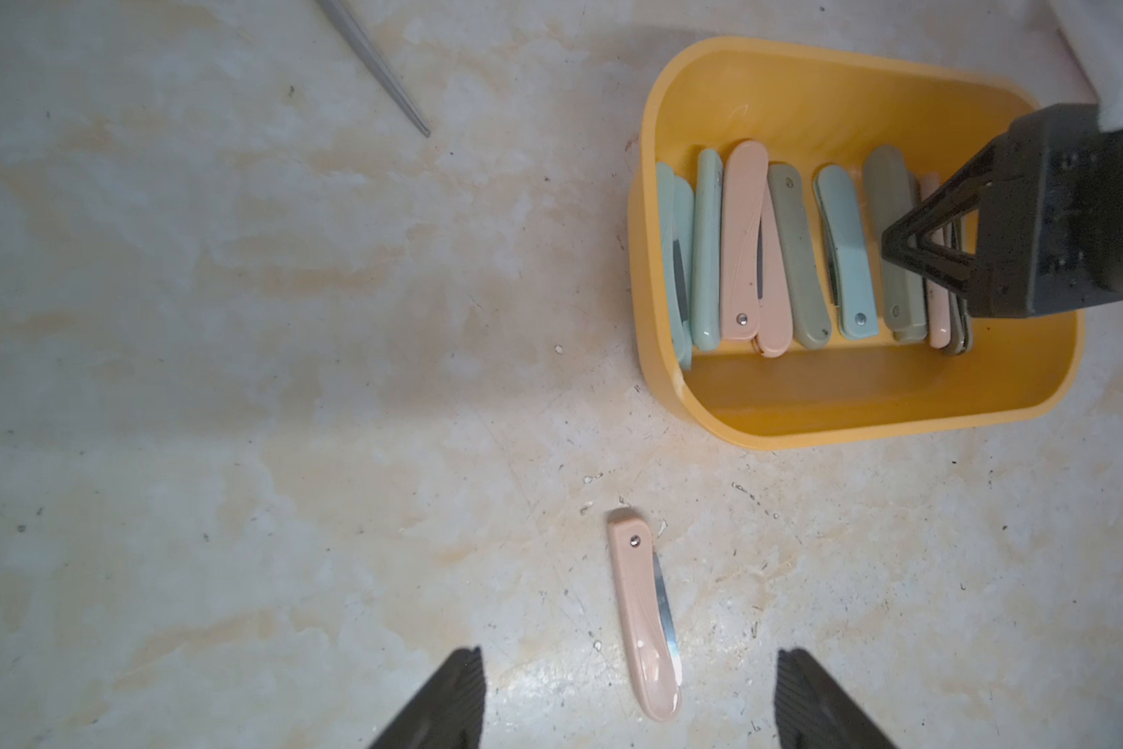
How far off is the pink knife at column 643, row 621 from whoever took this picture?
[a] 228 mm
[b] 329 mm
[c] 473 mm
[a] 228 mm

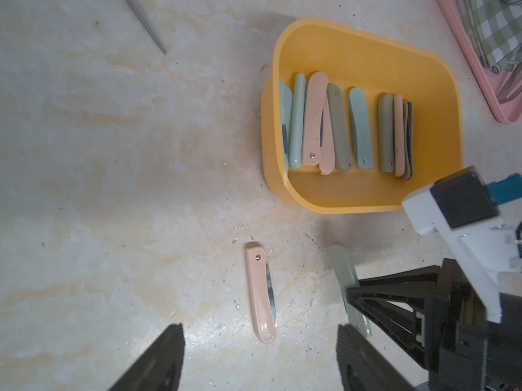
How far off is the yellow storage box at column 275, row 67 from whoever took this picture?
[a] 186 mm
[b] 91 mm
[a] 186 mm

